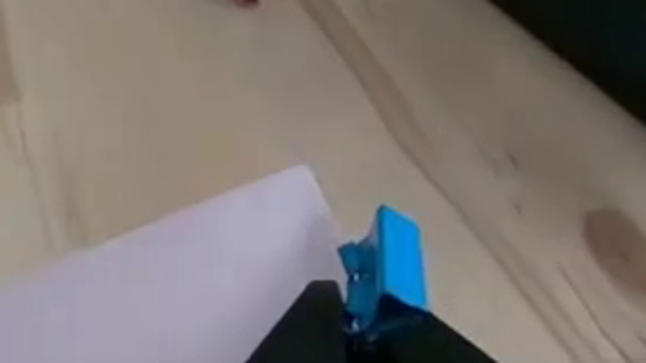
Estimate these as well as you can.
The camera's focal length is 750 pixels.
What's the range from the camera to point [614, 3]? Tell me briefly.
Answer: The camera is 202 millimeters from point [614, 3].
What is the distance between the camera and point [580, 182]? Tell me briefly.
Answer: 183 millimeters or so.
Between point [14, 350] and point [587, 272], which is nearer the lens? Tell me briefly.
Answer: Point [14, 350] is nearer the lens.
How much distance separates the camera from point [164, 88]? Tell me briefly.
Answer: Estimated at 190 millimeters.
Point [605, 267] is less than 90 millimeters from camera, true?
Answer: no
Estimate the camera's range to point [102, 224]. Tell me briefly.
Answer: Depth: 156 millimeters.
